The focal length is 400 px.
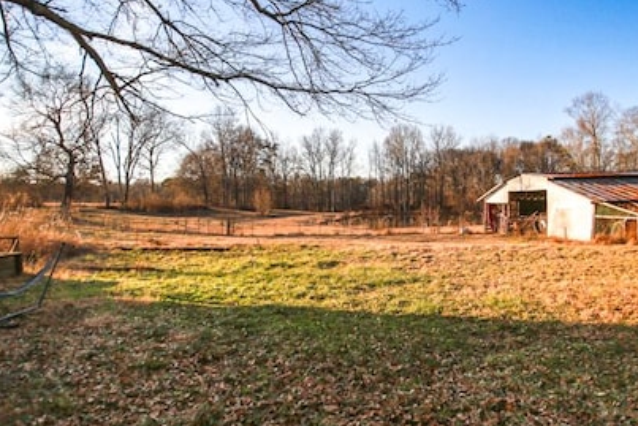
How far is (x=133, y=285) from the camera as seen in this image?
8.79 m

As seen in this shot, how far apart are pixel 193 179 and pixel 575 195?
119 ft

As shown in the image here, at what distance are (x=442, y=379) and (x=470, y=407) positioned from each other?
577 mm

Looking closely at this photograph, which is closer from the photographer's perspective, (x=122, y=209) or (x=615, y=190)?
(x=615, y=190)

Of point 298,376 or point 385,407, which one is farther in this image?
point 298,376

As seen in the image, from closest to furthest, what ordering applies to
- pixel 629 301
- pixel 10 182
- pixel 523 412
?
pixel 523 412 → pixel 629 301 → pixel 10 182

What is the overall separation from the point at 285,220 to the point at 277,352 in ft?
104

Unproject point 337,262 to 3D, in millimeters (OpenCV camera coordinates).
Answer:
(635, 1449, 11916)

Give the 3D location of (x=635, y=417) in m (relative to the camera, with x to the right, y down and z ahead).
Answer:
(2.73, 1.76, 3.20)

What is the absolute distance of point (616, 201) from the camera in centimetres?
1619

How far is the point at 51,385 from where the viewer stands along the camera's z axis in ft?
13.3

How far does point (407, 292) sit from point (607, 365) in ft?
13.2

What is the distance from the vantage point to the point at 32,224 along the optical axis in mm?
12304

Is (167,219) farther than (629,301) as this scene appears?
Yes

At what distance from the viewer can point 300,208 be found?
50.7m

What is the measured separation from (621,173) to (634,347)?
2096cm

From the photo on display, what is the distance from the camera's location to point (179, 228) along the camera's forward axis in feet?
89.4

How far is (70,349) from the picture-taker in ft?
16.4

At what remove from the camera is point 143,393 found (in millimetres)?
3988

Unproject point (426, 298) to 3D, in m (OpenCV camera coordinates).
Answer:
(2.06, 1.61, 7.43)

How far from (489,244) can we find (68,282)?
1478 cm

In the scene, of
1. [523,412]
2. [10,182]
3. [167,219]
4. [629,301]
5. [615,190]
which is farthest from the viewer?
[167,219]

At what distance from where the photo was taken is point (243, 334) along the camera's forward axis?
18.3 feet
